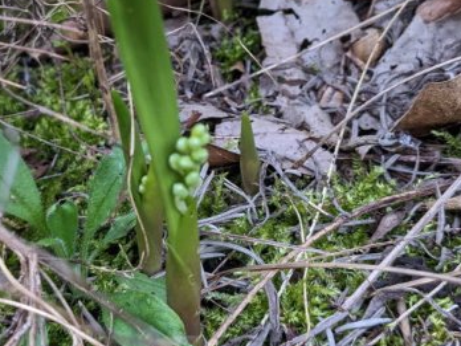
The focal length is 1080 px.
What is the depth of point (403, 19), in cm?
39.8
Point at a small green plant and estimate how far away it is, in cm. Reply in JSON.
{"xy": [138, 52], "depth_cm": 24.8}
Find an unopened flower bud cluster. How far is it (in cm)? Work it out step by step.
Position in the image: (188, 163)
Opposite edges: (179, 212), (199, 122)
Size in pixels = √((199 − 179)² + (212 − 122)²) = 92 px
Real size ≈ 2.2 cm
Depth = focal length × real size ÷ size in pixels = 1080 × 2.2 ÷ 92 = 25.8 cm
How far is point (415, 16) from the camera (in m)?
0.393
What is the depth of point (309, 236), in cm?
32.2
